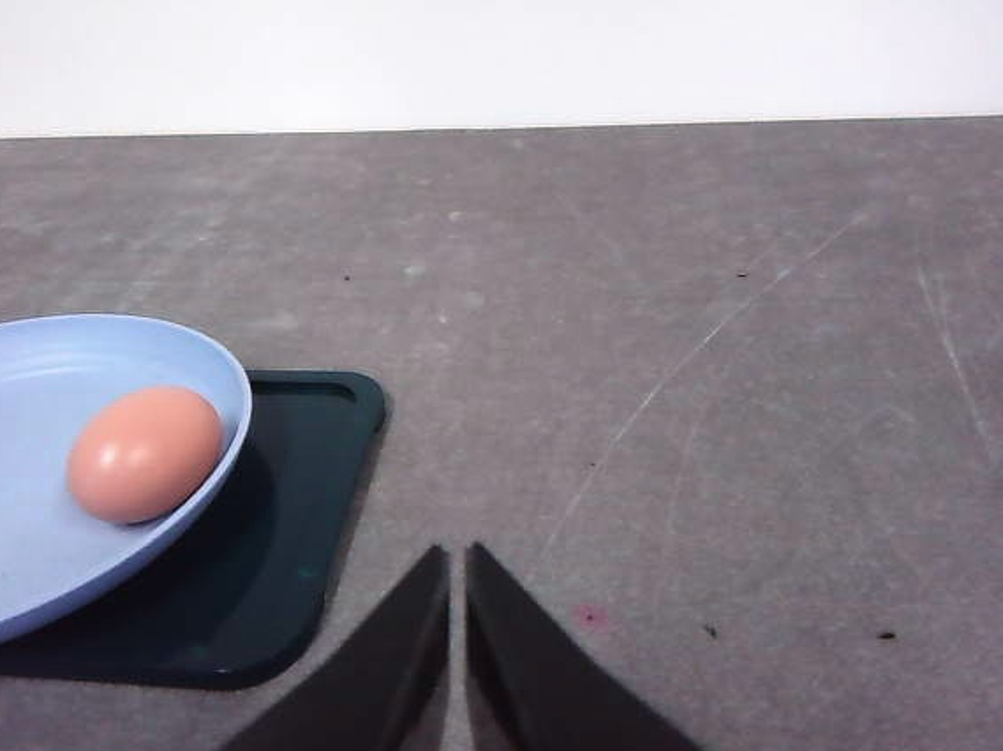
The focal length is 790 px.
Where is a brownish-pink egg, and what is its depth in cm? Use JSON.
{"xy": [147, 450], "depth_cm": 27.6}
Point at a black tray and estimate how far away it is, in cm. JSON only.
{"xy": [224, 609], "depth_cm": 26.3}
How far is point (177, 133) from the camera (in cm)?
73.1
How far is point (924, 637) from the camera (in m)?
0.246
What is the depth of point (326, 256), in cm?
50.0
